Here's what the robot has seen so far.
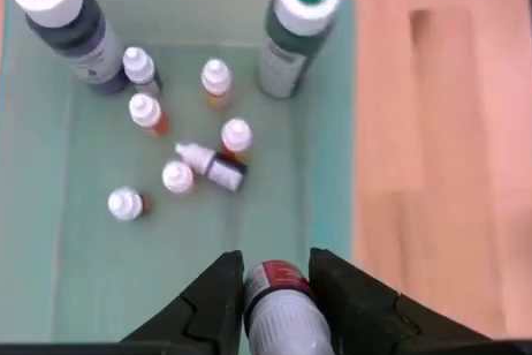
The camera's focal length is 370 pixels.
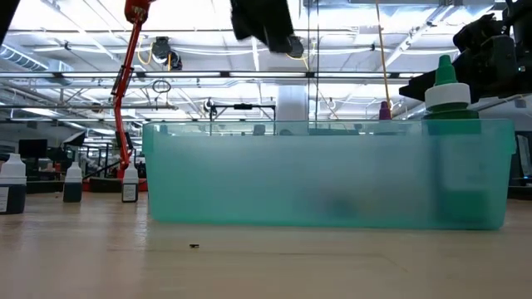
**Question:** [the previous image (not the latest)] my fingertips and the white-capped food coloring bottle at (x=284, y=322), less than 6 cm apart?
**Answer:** Yes

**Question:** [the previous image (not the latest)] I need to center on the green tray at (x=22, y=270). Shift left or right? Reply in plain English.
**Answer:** To reach the green tray at (x=22, y=270), the hand has to go left.

